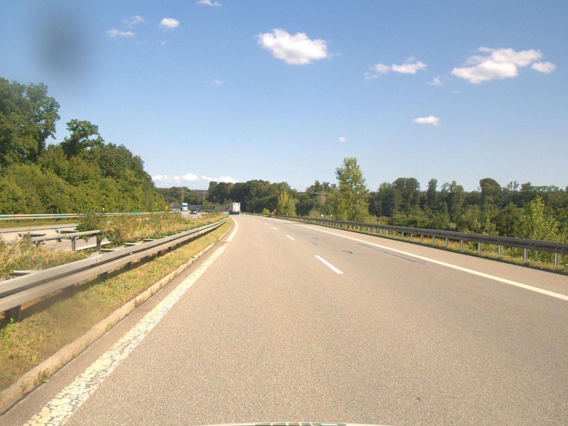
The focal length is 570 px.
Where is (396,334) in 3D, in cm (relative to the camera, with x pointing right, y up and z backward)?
(140, -144, -718)

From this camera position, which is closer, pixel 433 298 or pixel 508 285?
pixel 433 298

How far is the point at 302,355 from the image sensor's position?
6.03 meters

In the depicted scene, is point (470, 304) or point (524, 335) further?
point (470, 304)

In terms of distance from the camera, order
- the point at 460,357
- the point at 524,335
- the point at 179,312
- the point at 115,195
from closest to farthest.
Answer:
the point at 460,357, the point at 524,335, the point at 179,312, the point at 115,195

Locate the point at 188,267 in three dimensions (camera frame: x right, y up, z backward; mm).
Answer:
(-2564, -1380, -15317)

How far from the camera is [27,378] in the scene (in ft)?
16.0

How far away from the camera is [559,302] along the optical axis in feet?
32.6

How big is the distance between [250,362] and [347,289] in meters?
5.68

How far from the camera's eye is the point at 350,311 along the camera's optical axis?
8.80 m

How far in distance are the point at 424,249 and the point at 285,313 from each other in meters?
16.3

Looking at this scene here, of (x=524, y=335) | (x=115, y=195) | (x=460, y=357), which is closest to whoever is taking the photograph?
(x=460, y=357)

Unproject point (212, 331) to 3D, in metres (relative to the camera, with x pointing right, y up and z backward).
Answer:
(-0.91, -1.43, -7.27)

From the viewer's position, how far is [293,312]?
339 inches

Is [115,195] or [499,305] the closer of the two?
[499,305]

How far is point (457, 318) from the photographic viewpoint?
8386mm

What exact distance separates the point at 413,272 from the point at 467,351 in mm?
8509

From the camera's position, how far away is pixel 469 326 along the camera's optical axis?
25.5 feet

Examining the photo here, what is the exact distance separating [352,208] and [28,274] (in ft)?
209

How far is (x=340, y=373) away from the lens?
5.49 m

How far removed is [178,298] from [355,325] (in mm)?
3453

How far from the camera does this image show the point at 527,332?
294 inches

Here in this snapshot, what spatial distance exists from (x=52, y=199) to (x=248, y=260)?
41.1m
